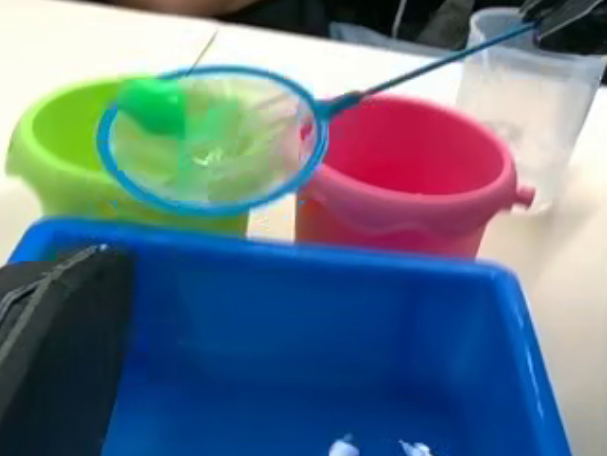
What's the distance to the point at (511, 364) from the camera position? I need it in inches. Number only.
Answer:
10.0
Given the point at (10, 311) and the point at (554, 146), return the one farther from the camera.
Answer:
point at (554, 146)
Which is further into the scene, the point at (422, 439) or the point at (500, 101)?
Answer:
point at (500, 101)
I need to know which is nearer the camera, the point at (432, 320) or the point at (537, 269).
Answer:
point at (432, 320)
